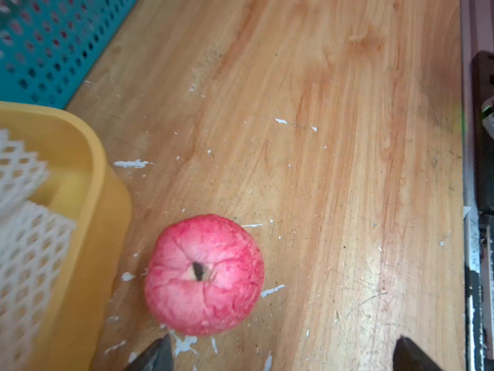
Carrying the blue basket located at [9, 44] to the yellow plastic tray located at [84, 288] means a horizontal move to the right in the frame.
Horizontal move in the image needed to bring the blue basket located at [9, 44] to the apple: right.
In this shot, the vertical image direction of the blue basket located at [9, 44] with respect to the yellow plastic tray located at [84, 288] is up.
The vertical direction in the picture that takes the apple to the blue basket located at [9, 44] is up.
